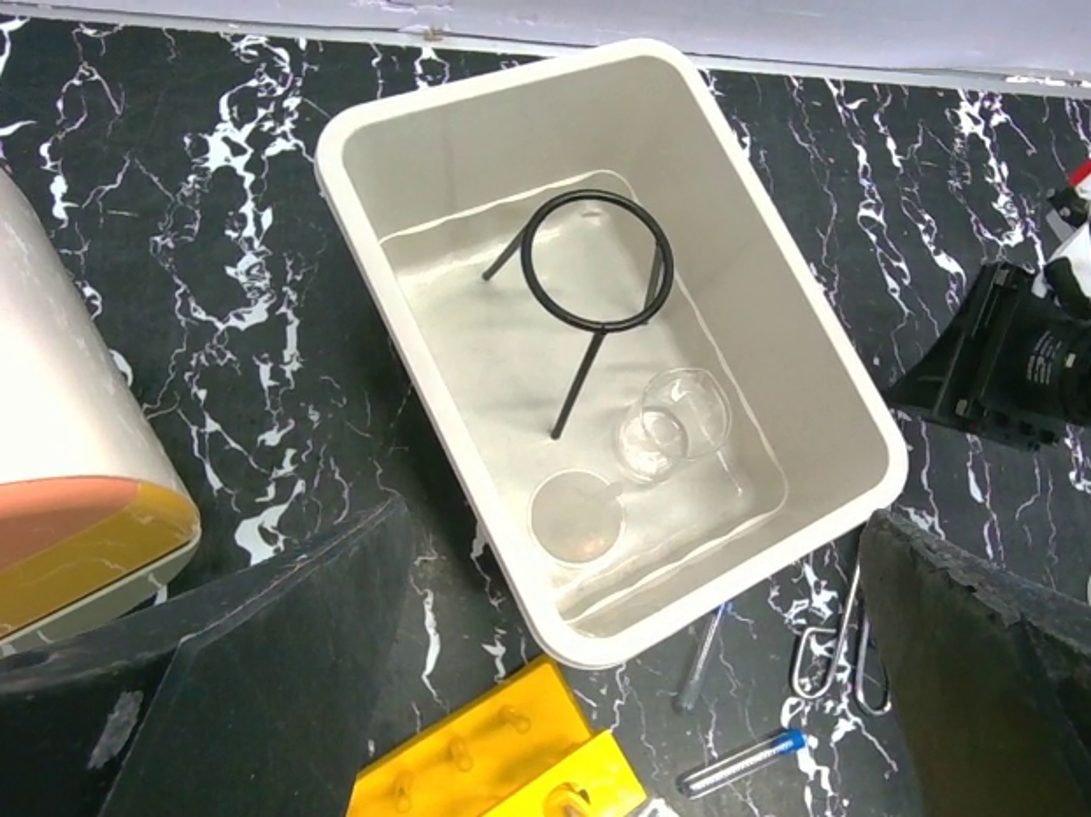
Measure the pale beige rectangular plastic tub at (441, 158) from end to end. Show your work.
Physical size ~ 28.5 cm
Endpoints: (494, 74), (743, 589)
Size in pixels = sqrt((743 - 494)**2 + (589 - 74)**2) = 572 px
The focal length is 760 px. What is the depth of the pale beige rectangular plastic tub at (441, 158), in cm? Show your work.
Distance from the camera = focal length * physical size / size in pixels = 760 * 28.5 / 572 = 37.9 cm
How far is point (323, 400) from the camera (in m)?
0.464
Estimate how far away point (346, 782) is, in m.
0.119
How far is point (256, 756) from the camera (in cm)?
9.1
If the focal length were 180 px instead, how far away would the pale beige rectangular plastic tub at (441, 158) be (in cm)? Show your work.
Distance from the camera = focal length * physical size / size in pixels = 180 * 28.5 / 572 = 9.0 cm
